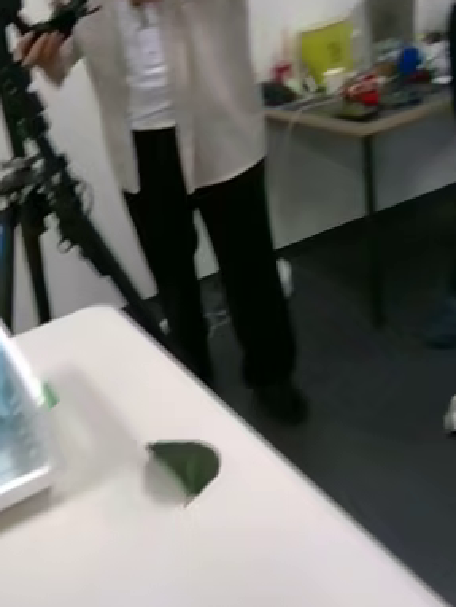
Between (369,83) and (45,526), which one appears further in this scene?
(369,83)

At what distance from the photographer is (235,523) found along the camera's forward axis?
618mm

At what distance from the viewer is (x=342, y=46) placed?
95.67 inches

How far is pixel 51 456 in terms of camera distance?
0.672 meters

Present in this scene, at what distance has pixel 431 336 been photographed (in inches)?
84.96

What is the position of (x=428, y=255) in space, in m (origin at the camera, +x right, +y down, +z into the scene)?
(0.820, -0.199, 2.669)

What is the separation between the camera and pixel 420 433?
5.770ft

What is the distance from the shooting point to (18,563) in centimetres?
61.0

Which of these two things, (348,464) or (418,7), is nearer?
(348,464)

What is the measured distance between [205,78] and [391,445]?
106.6cm

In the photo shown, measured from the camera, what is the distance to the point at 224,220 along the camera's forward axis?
1660 mm

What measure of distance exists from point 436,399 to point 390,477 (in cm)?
34.8

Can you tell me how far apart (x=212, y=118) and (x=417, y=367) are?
105.1 cm

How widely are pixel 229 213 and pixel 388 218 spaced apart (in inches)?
63.35

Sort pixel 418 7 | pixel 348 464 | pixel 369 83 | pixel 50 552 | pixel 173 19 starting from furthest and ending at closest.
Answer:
pixel 418 7
pixel 369 83
pixel 348 464
pixel 173 19
pixel 50 552

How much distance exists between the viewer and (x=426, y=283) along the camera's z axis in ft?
8.119

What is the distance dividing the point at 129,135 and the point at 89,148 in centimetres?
92.9

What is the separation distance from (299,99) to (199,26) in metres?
1.087

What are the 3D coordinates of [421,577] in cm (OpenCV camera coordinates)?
(41.6, 59.2, 137.3)

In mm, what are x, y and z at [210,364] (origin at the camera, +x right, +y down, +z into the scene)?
(-60, 201, 2054)

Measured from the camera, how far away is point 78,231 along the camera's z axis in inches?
45.69

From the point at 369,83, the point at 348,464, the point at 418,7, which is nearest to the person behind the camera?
the point at 348,464

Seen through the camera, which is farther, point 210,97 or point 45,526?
point 210,97
